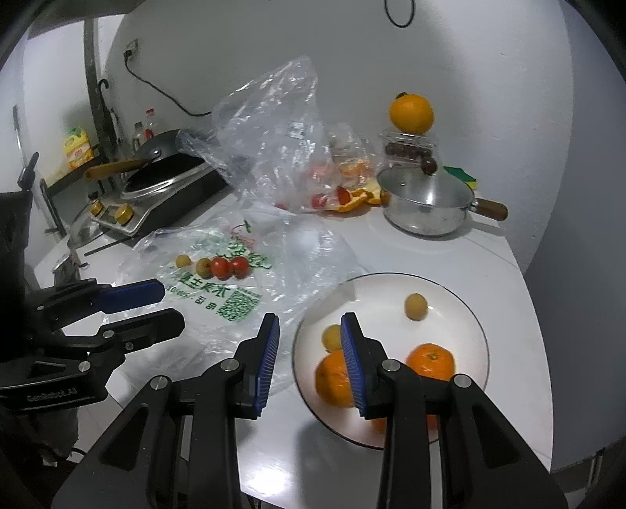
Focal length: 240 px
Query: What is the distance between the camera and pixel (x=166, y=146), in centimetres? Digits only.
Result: 49.6
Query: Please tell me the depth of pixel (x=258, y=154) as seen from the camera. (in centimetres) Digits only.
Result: 38.4
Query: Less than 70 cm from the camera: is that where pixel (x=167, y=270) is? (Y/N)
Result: Y.
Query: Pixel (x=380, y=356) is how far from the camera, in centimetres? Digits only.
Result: 8.6
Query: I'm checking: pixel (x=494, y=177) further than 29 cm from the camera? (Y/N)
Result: Y.
